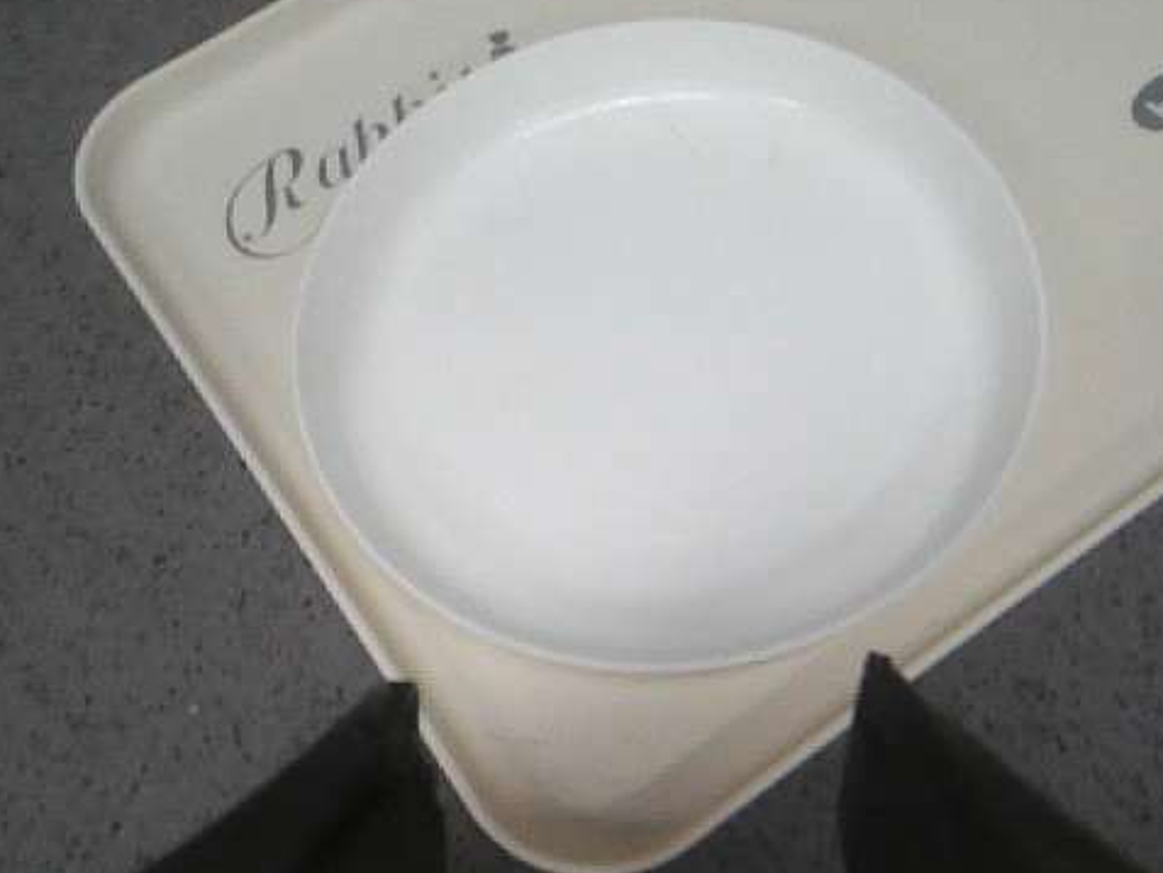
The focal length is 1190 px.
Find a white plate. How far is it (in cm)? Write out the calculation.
Pixel: (669, 340)
Endpoints: (296, 346), (1042, 346)
Size in pixels = 1042 − 296 = 746 px
Physical size ≈ 18.4 cm
Distance = focal length × physical size / size in pixels = 1190 × 18.4 / 746 = 29.4 cm
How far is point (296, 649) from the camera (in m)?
0.291
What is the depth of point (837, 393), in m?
0.302
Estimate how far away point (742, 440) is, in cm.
29.9
